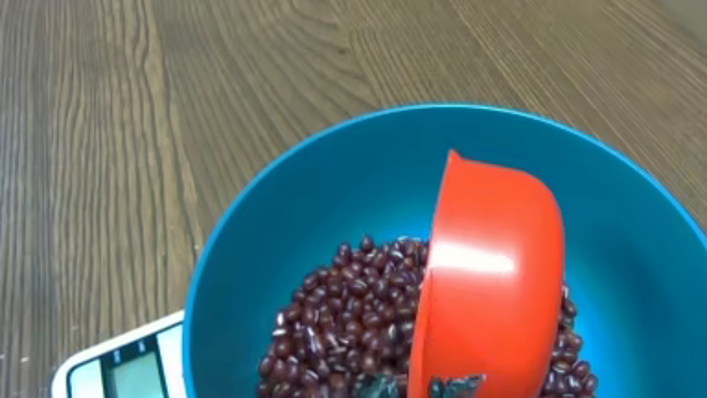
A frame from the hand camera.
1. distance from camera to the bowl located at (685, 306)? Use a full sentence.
In camera coordinates, the bowl located at (685, 306) has a depth of 186 mm.
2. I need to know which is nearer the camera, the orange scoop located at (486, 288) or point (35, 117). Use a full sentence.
Comparing how far the orange scoop located at (486, 288) and point (35, 117) are from the camera, the nearer is the orange scoop located at (486, 288).
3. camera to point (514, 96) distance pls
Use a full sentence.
As far as I can tell, point (514, 96) is 386 mm from the camera.
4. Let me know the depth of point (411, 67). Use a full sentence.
Point (411, 67) lies at roughly 406 mm from the camera.
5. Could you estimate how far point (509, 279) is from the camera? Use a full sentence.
Point (509, 279) is at a depth of 117 mm.
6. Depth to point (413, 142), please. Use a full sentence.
From the lens, point (413, 142) is about 237 mm away.
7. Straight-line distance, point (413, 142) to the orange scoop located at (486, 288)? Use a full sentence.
Point (413, 142) and the orange scoop located at (486, 288) are 128 mm apart.
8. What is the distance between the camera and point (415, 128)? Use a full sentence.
The camera sees point (415, 128) at a depth of 233 mm.
